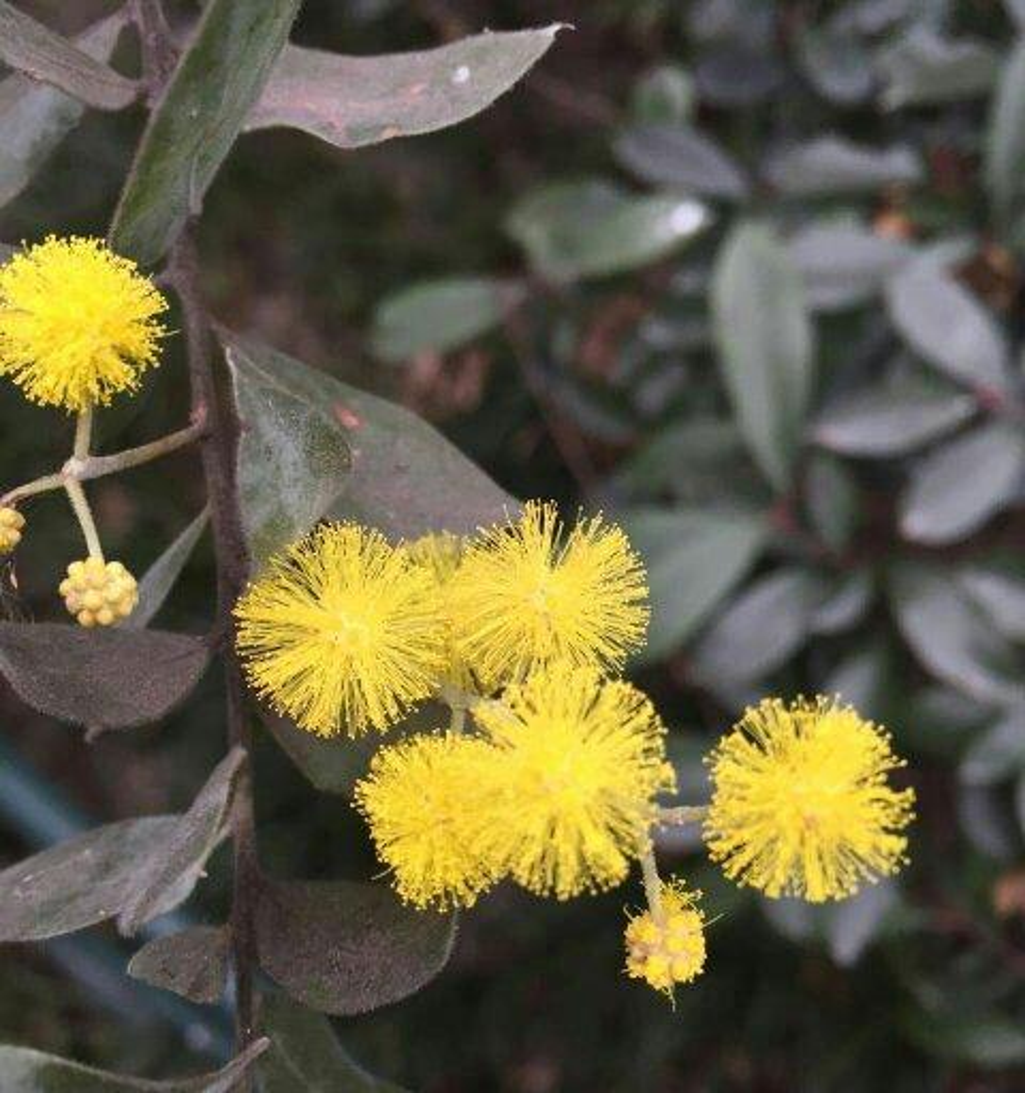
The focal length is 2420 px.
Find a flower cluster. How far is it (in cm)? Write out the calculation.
Pixel: (549, 726)
Opposite edges: (248, 592), (882, 874)
Size in the image = √((882 - 248)² + (874 - 592)²) = 694 px
Physical size ≈ 4.3 cm
Distance from the camera = focal length · physical size / size in the image = 2420 · 4.3 / 694 = 15.0 cm
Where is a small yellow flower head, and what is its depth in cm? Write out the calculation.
Pixel: (573, 780)
Opposite edges: (564, 897), (579, 669)
Size in the image = √((579 - 564)² + (897 - 669)²) = 228 px
Physical size ≈ 1.4 cm
Distance from the camera = focal length · physical size / size in the image = 2420 · 1.4 / 228 = 14.9 cm
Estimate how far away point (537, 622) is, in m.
0.152
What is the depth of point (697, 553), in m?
0.223
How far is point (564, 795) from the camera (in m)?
0.142
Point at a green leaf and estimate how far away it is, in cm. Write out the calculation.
Pixel: (396, 86)
Opposite edges: (250, 114), (545, 52)
Size in the image = √((545 - 250)² + (114 - 52)²) = 301 px
Physical size ≈ 2.1 cm
Distance from the camera = focal length · physical size / size in the image = 2420 · 2.1 / 301 = 16.9 cm
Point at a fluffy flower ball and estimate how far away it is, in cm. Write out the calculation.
Pixel: (342, 632)
Opposite edges: (265, 573), (430, 694)
Size in the image = √((430 - 265)² + (694 - 573)²) = 205 px
Physical size ≈ 1.3 cm
Distance from the camera = focal length · physical size / size in the image = 2420 · 1.3 / 205 = 15.3 cm
